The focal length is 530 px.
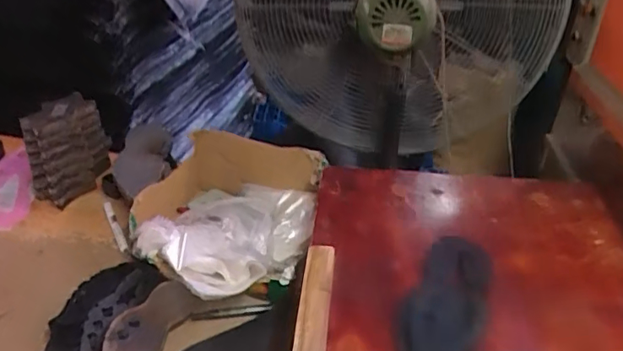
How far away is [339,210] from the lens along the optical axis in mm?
806

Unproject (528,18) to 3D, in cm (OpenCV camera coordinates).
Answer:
(40.5, -29.2, 99.6)

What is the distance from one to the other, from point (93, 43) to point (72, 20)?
0.091m

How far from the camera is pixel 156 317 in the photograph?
0.761 meters

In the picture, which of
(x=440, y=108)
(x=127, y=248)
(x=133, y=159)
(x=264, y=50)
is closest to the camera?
(x=127, y=248)

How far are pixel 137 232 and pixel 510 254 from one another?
55.7 centimetres

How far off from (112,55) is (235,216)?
0.666m

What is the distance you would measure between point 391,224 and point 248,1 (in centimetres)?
135.0

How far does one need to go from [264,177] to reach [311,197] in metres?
0.100

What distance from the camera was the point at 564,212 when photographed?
0.790 meters

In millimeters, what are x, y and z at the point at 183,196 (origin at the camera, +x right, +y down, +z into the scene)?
(-272, 44, 1137)

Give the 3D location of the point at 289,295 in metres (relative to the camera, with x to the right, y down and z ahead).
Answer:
(-0.035, 0.186, 0.827)

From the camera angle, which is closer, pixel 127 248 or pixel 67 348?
pixel 67 348

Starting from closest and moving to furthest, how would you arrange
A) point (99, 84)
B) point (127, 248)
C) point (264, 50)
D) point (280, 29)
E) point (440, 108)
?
point (127, 248) → point (440, 108) → point (99, 84) → point (280, 29) → point (264, 50)

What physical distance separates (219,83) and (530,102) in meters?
1.060

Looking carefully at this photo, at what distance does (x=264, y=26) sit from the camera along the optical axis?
184.5 centimetres

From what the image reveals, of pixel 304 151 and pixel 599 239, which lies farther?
pixel 304 151

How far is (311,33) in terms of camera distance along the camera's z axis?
4.777 feet

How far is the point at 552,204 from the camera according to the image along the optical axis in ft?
2.645

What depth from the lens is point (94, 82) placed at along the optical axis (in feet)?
4.551

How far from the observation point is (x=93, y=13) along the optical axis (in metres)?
1.261

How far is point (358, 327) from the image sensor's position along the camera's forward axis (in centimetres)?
59.1

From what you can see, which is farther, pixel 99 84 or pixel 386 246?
pixel 99 84
